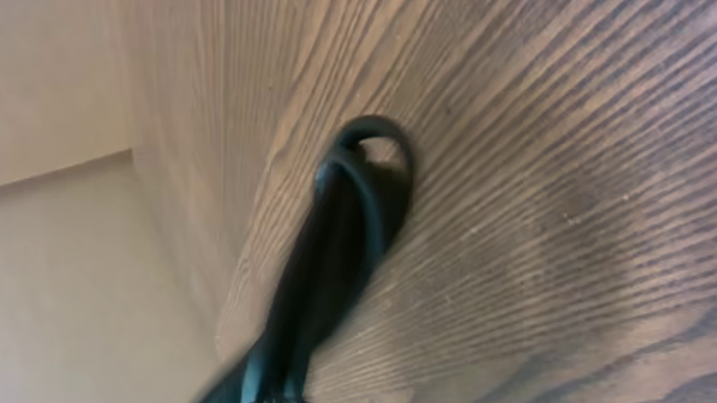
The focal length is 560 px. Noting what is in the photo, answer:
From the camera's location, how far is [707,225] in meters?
0.130

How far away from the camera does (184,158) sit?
59.4cm

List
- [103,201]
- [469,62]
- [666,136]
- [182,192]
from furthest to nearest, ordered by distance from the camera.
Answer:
[103,201], [182,192], [469,62], [666,136]

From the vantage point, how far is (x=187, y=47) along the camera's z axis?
428 millimetres

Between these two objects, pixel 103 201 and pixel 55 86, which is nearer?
pixel 55 86

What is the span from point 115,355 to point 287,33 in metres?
0.819

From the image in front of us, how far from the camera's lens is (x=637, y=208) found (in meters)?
0.143

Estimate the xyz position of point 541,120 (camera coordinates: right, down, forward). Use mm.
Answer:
(49, -22, 159)

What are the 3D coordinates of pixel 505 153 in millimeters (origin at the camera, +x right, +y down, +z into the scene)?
(44, -14, 175)

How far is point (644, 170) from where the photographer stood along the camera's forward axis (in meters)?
0.138

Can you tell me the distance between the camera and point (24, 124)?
77.4 cm

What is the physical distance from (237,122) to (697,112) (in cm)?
30.7

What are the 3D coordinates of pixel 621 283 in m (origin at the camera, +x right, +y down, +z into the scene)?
(0.069, 0.022, 0.154)

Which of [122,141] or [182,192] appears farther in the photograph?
[122,141]

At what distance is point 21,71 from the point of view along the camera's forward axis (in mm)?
685

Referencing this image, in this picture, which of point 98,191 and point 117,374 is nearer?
point 117,374

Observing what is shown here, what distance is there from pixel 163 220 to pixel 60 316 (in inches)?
9.76

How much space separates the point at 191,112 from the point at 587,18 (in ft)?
1.335

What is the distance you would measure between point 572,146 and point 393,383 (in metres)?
0.199

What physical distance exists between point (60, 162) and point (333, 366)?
28.90 inches

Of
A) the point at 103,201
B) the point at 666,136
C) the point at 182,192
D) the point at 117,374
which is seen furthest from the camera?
the point at 103,201

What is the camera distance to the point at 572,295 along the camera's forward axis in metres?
0.172

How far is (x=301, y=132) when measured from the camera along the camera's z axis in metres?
0.300
